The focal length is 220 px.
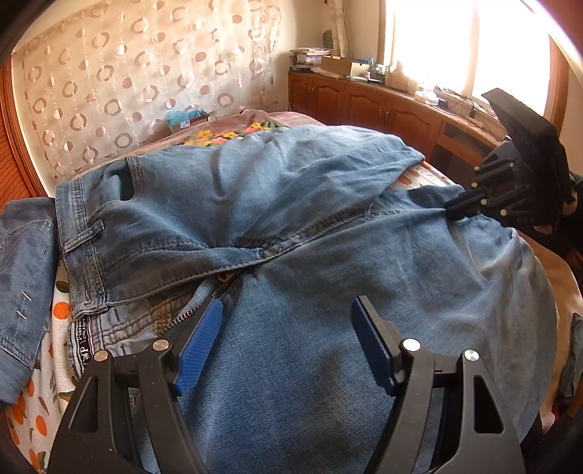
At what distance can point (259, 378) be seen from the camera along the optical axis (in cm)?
9.7

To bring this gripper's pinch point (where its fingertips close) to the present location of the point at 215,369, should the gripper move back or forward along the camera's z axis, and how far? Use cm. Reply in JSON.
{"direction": "back", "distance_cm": 3.5}

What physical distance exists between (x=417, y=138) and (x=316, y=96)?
0.982 meters

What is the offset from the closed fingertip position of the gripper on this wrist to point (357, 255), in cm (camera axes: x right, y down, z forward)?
(4.8, -2.8, 1.1)

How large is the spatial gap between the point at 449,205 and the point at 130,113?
6.647ft

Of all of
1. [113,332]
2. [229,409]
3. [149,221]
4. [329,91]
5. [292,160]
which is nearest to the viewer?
[229,409]

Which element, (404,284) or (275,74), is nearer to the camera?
(404,284)

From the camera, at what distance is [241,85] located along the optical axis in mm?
1592

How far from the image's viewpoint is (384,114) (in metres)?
1.212

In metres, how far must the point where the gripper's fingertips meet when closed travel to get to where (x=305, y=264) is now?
0.027

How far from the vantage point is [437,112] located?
2.929ft

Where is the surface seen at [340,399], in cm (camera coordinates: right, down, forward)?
(2.7, 7.5, 8.8)

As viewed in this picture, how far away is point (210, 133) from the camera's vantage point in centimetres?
102.9

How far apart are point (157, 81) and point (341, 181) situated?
1.924 m

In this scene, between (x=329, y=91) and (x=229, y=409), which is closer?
(x=229, y=409)

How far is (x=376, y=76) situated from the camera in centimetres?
131.3

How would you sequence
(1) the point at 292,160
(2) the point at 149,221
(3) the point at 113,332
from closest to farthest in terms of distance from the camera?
1. (3) the point at 113,332
2. (2) the point at 149,221
3. (1) the point at 292,160

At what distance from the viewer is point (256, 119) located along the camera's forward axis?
1168 millimetres

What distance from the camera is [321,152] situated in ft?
0.813

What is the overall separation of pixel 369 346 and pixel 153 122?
204.2 cm

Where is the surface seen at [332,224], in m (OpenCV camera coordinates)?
(0.034, -0.016, 0.161)

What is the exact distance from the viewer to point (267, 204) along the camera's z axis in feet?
0.592

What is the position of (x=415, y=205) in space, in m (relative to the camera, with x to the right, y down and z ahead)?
(0.138, -0.042, 0.207)

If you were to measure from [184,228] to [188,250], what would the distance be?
0.091 feet

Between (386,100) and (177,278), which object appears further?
(386,100)

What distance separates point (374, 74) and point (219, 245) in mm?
1943

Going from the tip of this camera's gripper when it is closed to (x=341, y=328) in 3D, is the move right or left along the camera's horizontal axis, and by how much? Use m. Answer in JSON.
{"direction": "right", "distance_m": 0.032}
